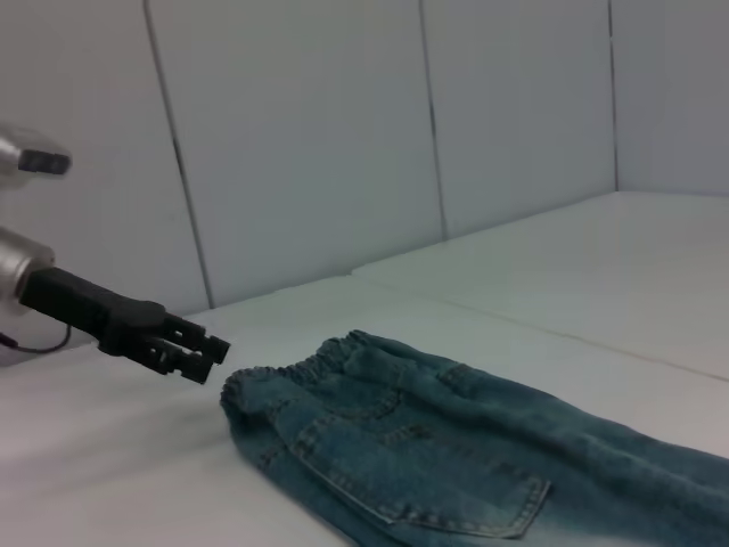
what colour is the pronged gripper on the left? The gripper is black.
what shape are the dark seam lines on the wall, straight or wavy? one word Straight
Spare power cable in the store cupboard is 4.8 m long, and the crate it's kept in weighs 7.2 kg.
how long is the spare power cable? 4.8 m
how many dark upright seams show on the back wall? three seams
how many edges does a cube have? 12 edges
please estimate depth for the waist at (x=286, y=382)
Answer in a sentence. It's 55.5 centimetres away.
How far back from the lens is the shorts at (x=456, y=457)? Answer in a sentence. It's about 44.9 centimetres away.
